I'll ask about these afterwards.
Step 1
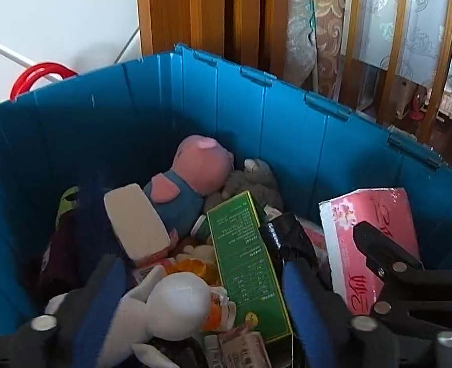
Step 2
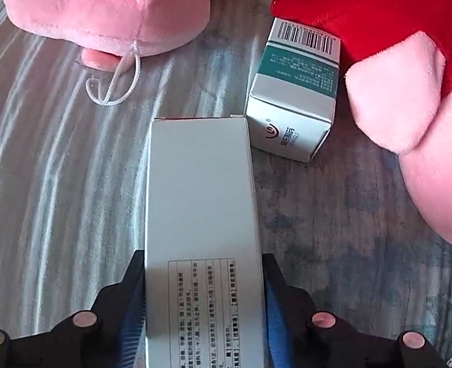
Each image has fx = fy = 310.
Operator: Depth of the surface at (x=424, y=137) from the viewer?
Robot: 115mm
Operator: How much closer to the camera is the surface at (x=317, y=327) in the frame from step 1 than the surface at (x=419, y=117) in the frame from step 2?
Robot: 26mm
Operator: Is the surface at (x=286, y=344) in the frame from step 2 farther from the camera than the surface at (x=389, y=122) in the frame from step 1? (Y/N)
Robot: N
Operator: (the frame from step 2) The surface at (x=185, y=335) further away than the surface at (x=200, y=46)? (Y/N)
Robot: N
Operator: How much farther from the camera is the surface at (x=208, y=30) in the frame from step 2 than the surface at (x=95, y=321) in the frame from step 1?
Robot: 98mm
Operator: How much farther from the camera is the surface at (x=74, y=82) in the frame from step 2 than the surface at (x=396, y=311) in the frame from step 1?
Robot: 51mm
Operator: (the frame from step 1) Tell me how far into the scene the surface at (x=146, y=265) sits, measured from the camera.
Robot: 319mm
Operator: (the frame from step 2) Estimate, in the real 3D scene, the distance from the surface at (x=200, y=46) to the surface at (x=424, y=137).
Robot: 133mm
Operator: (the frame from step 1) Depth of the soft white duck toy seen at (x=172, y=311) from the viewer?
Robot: 186mm
